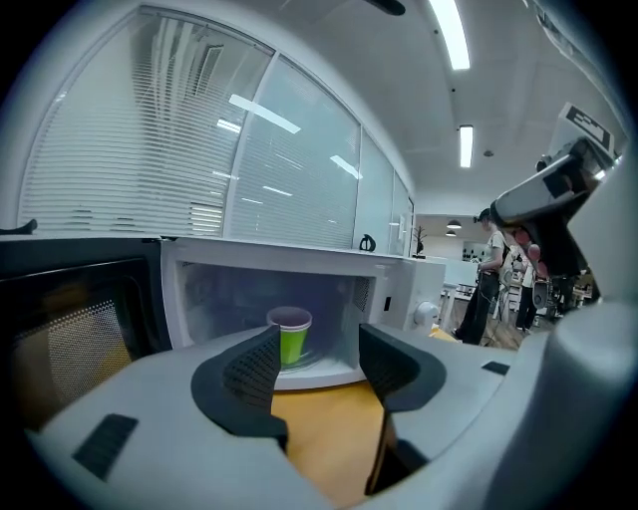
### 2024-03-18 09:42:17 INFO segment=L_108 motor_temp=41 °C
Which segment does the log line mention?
L_108

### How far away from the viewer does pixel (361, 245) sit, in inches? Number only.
60.6

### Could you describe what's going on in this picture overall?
A gripper is facing an open white microwave with a green and purple cup inside it. Behind the microwave are windows with blinds, and people are standing in a bright room on the right. Part of a robot arm or similar white and black equipment is visible at the upper right.

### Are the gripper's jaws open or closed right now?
Open

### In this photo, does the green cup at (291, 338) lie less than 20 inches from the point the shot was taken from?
Yes

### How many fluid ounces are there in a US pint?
There are 16 US fluid ounces in one US pint.

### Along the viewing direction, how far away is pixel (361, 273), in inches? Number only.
8.7

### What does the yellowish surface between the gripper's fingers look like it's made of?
Wood, or something wood-like

